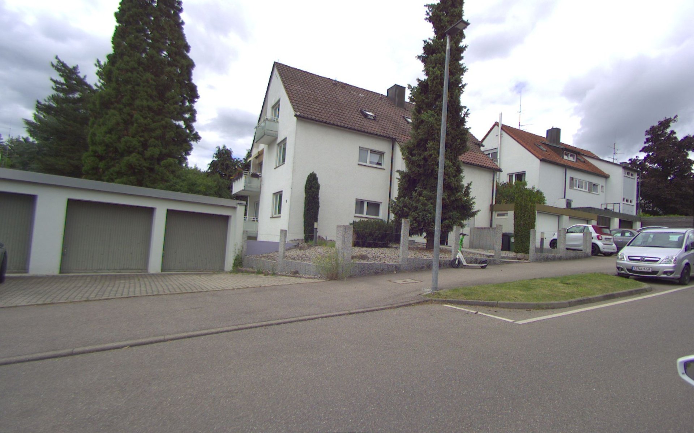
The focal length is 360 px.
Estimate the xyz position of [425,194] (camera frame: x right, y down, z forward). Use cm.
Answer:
(298, -92, 1395)

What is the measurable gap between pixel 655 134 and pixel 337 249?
47.7m

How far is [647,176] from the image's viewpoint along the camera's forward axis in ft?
127

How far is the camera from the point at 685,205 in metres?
37.2

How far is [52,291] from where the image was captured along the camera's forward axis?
744cm

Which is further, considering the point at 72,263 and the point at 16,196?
the point at 72,263

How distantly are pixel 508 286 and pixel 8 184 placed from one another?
43.1 ft

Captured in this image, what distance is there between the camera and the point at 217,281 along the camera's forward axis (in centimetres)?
913

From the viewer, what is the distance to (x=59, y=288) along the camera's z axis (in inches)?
298

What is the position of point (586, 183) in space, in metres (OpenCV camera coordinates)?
(22.81, -3.33, 34.33)

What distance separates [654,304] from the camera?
23.6 feet

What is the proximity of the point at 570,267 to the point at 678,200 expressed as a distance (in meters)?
37.0

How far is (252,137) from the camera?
25.7 metres

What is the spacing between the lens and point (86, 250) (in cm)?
1100

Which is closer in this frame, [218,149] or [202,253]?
[202,253]

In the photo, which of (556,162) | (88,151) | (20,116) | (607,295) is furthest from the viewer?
(20,116)

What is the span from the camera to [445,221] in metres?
14.1

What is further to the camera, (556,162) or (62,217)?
(556,162)

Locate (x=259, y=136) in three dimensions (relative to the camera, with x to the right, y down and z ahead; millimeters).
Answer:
(-5398, -4725, 21293)

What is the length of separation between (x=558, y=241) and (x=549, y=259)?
2.06 meters

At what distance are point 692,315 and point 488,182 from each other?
17310mm

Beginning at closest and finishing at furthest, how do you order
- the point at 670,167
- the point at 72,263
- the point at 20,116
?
the point at 72,263 → the point at 20,116 → the point at 670,167

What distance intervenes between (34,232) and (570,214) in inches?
1025
